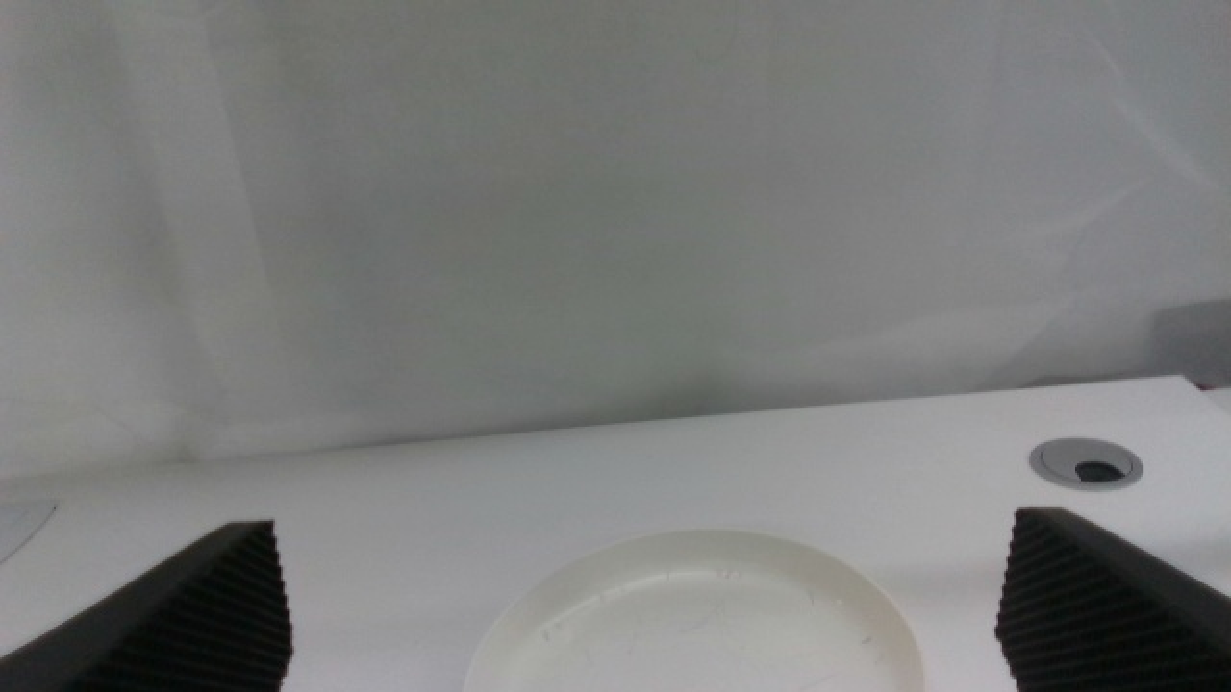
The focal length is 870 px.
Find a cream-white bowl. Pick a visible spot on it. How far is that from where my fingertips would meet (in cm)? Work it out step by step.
Where the fingertips would meet: pixel (656, 585), depth ≈ 11.9 cm
Cream-white bowl: pixel (703, 616), depth ≈ 40.0 cm
Forward = object depth - fingertip depth = 40.0 - 11.9 = 28.1 cm
Right of the fingertips ≈ 3.9 cm
Down from the fingertips ≈ 9.0 cm
Total distance = √(forward² + right² + down²) = √(28.1² + 3.9² + 9.0²) = 29.8 cm
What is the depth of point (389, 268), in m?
0.586
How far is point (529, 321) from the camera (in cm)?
60.3
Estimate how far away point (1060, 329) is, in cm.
61.7
